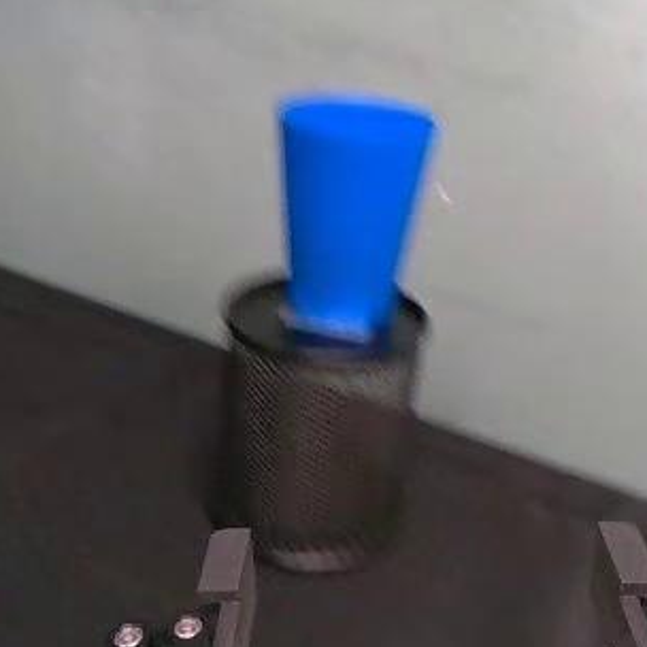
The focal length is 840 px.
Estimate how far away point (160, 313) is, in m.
0.921
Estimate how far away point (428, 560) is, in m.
0.353
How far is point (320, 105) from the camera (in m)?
0.344
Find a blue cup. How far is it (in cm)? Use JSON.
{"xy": [356, 150], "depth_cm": 29.9}
